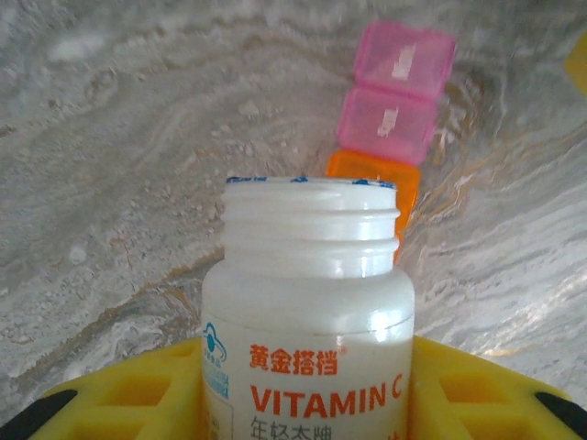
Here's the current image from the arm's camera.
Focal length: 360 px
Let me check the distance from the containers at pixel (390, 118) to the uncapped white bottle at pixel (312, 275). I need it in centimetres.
Roughly 11.6 centimeters.

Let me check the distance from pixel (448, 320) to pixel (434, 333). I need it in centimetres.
Roughly 1.0 centimeters.

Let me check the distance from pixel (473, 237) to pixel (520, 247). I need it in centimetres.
Roughly 2.2 centimeters.

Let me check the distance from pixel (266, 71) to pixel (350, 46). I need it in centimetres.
Roughly 4.4 centimeters.

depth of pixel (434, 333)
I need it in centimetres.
Roughly 18.0 centimeters.

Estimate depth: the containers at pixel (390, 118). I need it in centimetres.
Roughly 15.5 centimeters.

